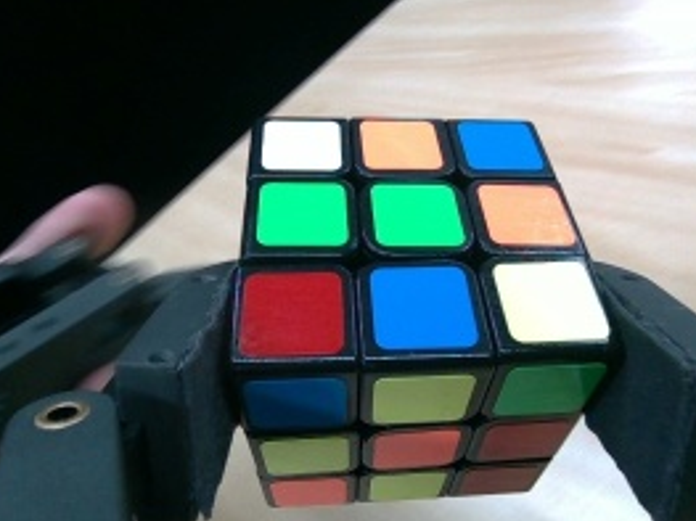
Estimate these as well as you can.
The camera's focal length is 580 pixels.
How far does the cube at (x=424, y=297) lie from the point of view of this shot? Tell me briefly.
Roughly 8.6 centimeters from the viewpoint.
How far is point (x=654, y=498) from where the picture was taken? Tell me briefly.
Point (x=654, y=498) sits about 7.6 centimeters away.
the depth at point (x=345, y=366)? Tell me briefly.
About 7.9 centimeters from the camera.
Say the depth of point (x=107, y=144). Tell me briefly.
Looks like 85.4 centimeters.
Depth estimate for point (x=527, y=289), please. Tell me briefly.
Approximately 8.8 centimeters.
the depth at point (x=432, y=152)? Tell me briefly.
Close to 11.2 centimeters.
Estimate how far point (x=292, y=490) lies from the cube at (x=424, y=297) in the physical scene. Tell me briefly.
About 4.7 centimeters apart.
